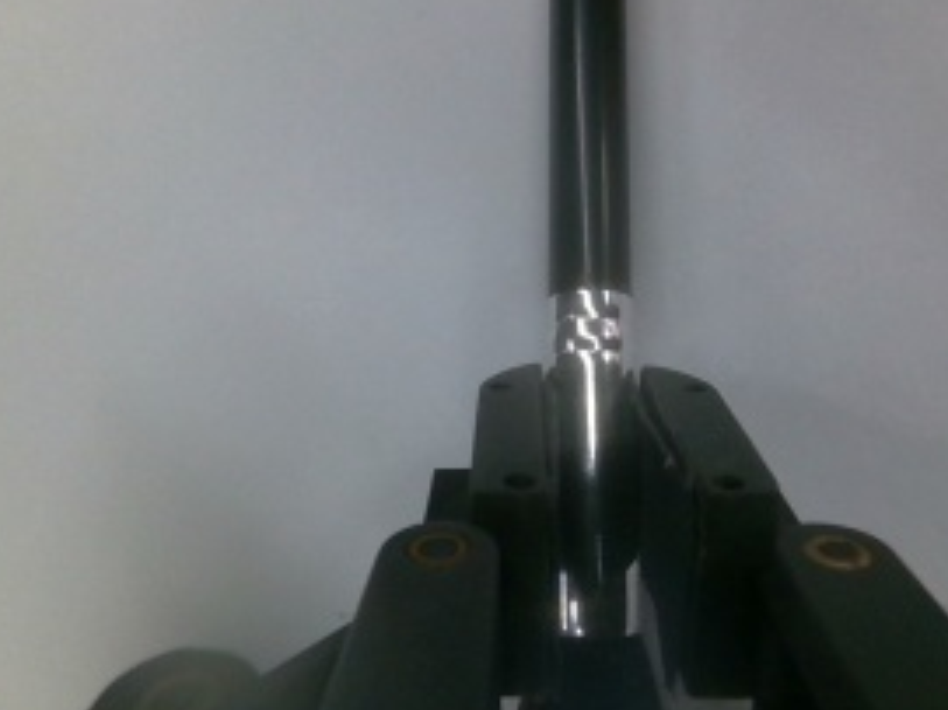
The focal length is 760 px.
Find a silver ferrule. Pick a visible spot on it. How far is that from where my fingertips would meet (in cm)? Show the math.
Where the fingertips would meet: pixel (583, 426), depth ≈ 11.2 cm
Silver ferrule: pixel (589, 365), depth ≈ 8.9 cm
Ahead = object depth − fingertip depth = 8.9 − 11.2 = -2.3 cm
Right of the fingertips ≈ -0.1 cm
Down from the fingertips ≈ -0.8 cm
Distance = √(ahead² + right² + down²) = √((-2.3)² + (-0.1)² + (-0.8)²) = 2.4 cm
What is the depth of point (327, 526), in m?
0.12
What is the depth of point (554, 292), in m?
0.09
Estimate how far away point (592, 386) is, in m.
0.09
